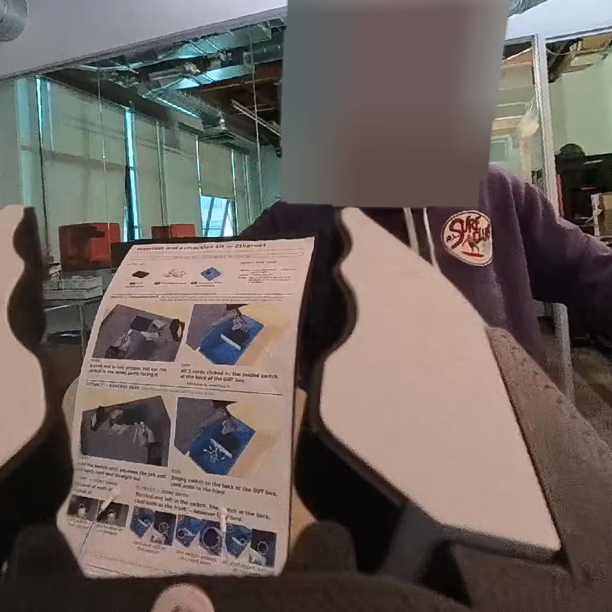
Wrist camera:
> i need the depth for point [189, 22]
The distance from the camera to point [189, 22] comes out to 286.1 cm.
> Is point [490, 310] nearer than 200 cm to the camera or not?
yes
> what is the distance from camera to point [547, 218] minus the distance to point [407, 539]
The depth of point [547, 218] exceeds that of point [407, 539] by 87.5 cm.
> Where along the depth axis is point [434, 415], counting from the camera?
Measured from the camera, point [434, 415] is 8.2 cm away.
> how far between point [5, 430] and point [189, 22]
Point [5, 430] and point [189, 22] are 328.6 cm apart.
